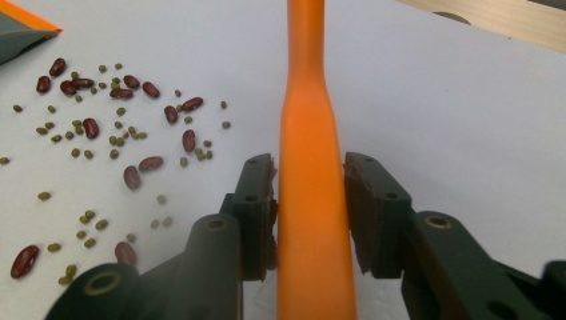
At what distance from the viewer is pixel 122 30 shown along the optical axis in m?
0.244

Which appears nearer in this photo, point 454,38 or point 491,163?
point 491,163

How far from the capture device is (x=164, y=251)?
0.500 feet

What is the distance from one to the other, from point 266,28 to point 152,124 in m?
0.123

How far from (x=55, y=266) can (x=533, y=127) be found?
0.295m

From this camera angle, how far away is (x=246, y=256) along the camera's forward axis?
76 mm

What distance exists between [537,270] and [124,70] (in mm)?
288

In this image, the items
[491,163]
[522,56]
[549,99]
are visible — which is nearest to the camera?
[491,163]

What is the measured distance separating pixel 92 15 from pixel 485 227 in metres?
0.338

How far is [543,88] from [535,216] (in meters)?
0.105

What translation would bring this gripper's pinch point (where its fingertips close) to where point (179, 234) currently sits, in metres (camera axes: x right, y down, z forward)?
(-0.065, 0.034, 0.044)

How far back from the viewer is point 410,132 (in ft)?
0.618

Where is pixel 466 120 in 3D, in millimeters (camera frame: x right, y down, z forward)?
(123, -26, 193)

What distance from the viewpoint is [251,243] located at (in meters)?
0.075

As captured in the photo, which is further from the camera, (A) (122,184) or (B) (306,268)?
(A) (122,184)

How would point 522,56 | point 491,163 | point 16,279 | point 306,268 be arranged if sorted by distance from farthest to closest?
1. point 522,56
2. point 491,163
3. point 16,279
4. point 306,268

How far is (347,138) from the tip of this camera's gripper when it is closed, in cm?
8.4

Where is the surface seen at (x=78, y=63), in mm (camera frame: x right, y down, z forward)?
(-160, -75, 225)

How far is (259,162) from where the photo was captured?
0.329 ft

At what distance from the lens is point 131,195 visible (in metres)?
0.169

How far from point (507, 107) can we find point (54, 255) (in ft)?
0.959

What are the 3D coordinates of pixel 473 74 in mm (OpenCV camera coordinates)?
(141, -63, 213)

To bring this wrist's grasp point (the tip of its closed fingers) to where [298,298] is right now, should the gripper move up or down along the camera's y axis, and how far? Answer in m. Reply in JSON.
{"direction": "down", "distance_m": 0.028}

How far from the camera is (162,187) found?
171mm

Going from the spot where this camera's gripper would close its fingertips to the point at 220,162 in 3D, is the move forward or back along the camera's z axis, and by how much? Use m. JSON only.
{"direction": "forward", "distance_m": 0.067}

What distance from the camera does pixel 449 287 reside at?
49mm

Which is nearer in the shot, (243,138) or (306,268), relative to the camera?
(306,268)
